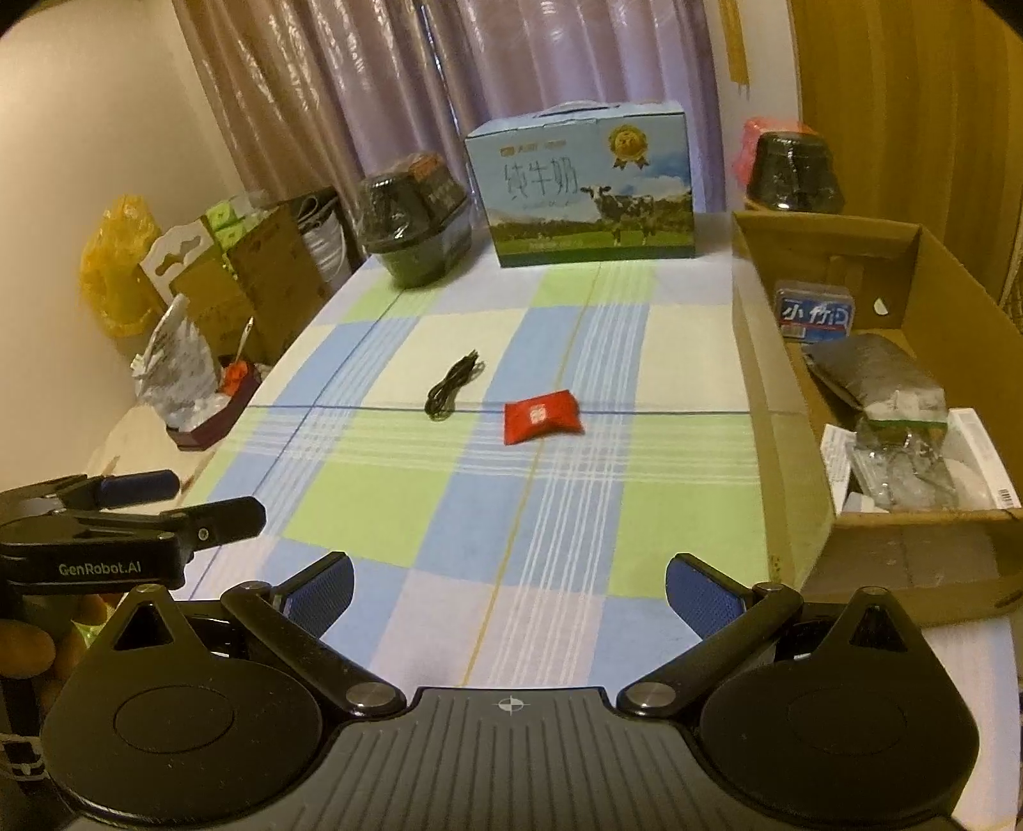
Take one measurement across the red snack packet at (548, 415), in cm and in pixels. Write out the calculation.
Physical span ≈ 6.4 cm
Edges: (504, 423), (578, 410)
Apparent span = √((578 - 504)² + (423 - 410)²) = 75 px
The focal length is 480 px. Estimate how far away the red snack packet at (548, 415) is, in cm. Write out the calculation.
Distance = focal length · physical span / apparent span = 480 · 6.4 / 75 = 41.0 cm
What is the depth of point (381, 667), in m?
0.29
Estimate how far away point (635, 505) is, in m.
0.33
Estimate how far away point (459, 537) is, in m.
0.35
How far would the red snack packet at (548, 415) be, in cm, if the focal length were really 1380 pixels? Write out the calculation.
Distance = focal length · physical span / apparent span = 1380 · 6.4 / 75 = 117.8 cm
